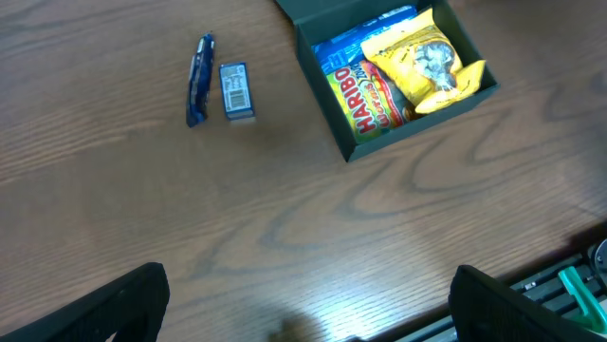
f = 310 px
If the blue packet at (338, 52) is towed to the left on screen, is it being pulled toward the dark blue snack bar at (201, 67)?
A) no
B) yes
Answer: B
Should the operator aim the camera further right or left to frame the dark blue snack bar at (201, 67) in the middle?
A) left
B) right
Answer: A
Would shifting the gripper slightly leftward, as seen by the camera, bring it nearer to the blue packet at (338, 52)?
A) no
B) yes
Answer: A
